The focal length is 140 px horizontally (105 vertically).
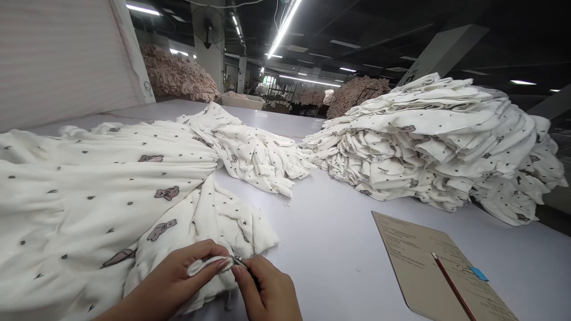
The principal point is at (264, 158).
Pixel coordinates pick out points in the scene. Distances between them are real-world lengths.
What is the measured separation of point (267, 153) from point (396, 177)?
53.0 cm

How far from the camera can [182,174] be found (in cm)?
37.2

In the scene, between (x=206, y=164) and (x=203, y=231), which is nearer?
(x=203, y=231)

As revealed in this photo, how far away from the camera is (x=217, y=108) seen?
0.680m

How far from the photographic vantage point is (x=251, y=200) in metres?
0.483

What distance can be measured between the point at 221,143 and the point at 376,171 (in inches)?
25.67

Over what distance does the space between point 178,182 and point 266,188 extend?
0.961ft

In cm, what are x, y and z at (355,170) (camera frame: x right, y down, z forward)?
(40.3, 7.0, 61.9)

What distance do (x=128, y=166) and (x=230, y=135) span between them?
35.4 centimetres

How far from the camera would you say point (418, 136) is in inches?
18.77

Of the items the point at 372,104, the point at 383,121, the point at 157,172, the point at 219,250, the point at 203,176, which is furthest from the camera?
the point at 372,104

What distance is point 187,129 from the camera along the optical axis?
504 mm

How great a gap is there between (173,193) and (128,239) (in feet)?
0.403

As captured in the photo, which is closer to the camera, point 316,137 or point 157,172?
point 157,172

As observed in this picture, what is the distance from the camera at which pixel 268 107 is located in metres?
5.779

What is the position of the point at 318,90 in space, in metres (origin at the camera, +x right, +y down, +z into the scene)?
(2.081, -3.478, 5.314)

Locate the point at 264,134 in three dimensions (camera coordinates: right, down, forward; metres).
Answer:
(0.003, -0.158, 0.688)

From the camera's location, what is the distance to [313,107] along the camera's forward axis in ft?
18.532

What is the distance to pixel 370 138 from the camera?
0.560m

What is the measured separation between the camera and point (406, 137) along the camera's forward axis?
513 mm

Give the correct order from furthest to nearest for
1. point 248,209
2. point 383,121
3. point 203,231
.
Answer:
point 383,121 → point 248,209 → point 203,231

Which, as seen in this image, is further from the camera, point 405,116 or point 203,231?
point 405,116

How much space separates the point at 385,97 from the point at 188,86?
309.5cm
